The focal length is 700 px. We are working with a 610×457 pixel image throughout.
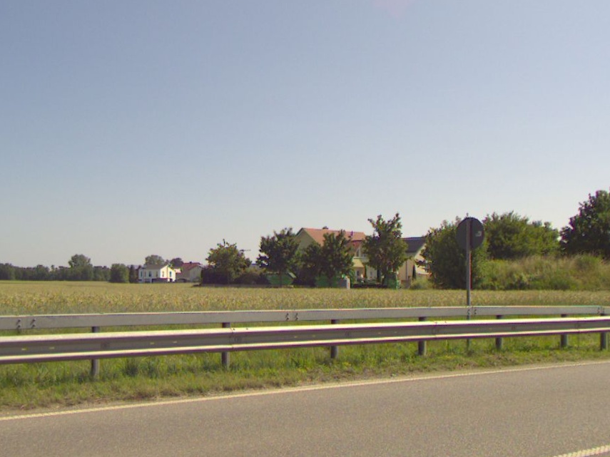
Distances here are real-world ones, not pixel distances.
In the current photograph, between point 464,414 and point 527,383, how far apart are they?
99.0 inches

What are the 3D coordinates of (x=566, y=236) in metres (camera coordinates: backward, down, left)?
(-75.22, 0.89, -25.05)

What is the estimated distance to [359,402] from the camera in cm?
772

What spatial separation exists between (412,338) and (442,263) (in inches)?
2338

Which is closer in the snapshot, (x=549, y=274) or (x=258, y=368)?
(x=258, y=368)

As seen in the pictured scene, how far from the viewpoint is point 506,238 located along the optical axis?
80.4 m

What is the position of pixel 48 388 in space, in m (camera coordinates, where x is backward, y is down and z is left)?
(-7.32, 1.70, 2.81)

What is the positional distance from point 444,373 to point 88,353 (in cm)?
496

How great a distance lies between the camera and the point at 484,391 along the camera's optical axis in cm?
888

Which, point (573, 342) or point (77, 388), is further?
point (573, 342)

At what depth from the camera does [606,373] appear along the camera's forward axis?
10890mm

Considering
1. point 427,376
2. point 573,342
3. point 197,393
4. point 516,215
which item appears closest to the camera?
point 197,393

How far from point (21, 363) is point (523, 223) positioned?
79.2 meters

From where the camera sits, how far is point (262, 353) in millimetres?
10389

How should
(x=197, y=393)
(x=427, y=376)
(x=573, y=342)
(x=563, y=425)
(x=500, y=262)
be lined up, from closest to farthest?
(x=563, y=425) < (x=197, y=393) < (x=427, y=376) < (x=573, y=342) < (x=500, y=262)

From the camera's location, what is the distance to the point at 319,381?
9.10 m

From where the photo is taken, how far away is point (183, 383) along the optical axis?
26.6 ft

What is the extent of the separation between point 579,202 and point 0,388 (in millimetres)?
76077

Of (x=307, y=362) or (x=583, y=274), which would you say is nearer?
(x=307, y=362)

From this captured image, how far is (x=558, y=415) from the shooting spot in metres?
7.56

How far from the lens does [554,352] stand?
517 inches

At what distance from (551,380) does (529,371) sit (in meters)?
0.81

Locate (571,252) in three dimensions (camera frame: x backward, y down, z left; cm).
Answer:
(-6774, 212, -2306)
